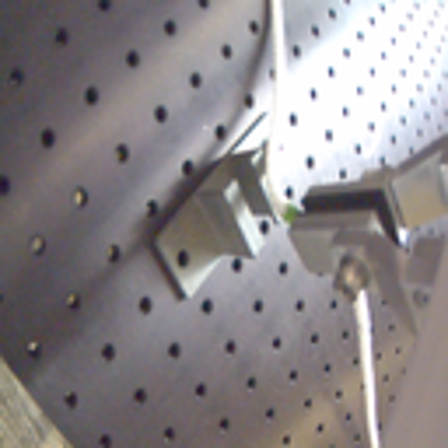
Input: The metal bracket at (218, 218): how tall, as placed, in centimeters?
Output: 2.9
